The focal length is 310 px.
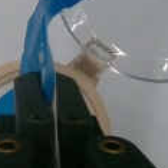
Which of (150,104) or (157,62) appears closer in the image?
(157,62)

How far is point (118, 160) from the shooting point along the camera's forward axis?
0.248 feet

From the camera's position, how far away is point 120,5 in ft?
1.053

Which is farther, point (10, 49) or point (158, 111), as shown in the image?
point (158, 111)

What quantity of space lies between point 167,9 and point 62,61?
12.5 centimetres

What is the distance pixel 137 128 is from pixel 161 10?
4.93 inches

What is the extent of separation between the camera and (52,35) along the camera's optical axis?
28.8cm

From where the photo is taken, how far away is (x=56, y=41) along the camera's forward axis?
288 millimetres

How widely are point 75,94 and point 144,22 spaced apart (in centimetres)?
23.4

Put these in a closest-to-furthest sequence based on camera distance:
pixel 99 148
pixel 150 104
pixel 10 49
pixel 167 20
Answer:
pixel 99 148 → pixel 10 49 → pixel 150 104 → pixel 167 20

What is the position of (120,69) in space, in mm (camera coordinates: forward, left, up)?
(163, -17, 7)

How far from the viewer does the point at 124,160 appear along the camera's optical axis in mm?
76

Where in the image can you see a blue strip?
[43, 42]

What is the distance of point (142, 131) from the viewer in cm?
28.2

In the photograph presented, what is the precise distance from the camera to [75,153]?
3.44 inches

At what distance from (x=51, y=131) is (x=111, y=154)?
0.060 ft

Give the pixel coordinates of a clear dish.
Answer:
[154,8]

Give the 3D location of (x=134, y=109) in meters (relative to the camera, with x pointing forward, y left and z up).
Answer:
(0.286, -0.042, -0.023)

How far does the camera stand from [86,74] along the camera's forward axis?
7.12 inches
